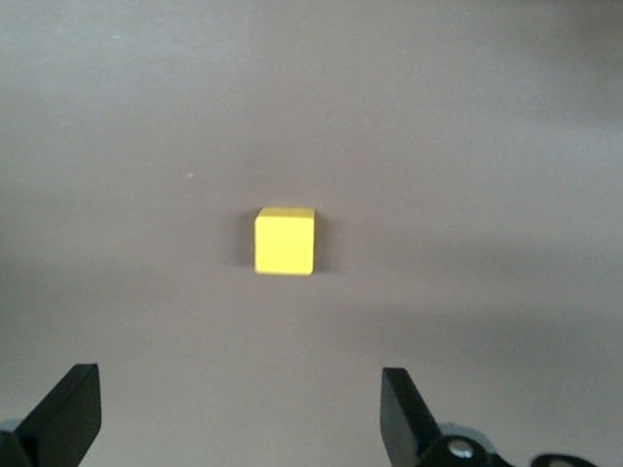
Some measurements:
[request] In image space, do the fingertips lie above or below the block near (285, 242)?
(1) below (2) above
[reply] 1
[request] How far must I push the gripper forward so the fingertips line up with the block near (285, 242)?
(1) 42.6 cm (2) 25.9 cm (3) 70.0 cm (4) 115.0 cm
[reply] 2
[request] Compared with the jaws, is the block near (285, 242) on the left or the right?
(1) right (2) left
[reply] 1
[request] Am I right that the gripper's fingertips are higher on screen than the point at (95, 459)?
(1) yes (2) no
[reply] 1
